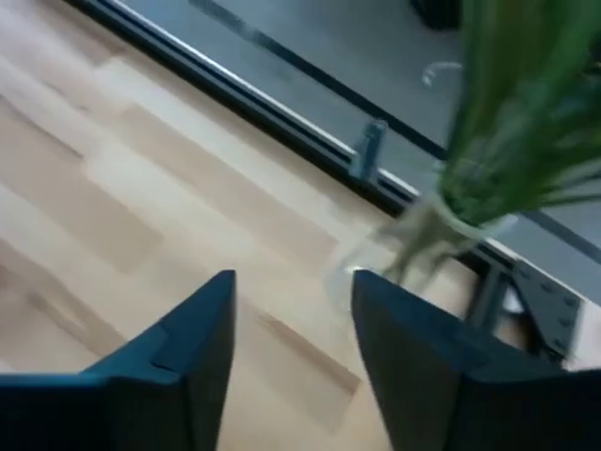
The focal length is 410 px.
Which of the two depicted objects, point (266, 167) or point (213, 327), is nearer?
point (213, 327)

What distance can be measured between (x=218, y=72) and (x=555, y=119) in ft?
1.038

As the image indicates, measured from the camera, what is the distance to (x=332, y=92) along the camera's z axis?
165.1cm

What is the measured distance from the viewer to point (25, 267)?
0.269m

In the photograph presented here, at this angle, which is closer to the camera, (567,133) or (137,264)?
(567,133)

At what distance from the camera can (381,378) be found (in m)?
0.090

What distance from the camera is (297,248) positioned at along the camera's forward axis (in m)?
0.330

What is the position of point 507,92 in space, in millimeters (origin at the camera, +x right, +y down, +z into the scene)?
(71, -46, 146)

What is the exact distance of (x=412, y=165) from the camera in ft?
5.092

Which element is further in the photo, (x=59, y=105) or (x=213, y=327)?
(x=59, y=105)

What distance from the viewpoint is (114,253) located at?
0.951 ft

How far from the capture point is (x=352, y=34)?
1.857 metres

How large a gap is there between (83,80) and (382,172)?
0.926 ft

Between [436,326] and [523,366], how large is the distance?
15mm

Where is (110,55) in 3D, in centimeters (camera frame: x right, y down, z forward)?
(-18.3, -16.3, 37.5)

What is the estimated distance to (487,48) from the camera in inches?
5.62

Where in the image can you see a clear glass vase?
[413, 239]

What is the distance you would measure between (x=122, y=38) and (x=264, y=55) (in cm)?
137.3
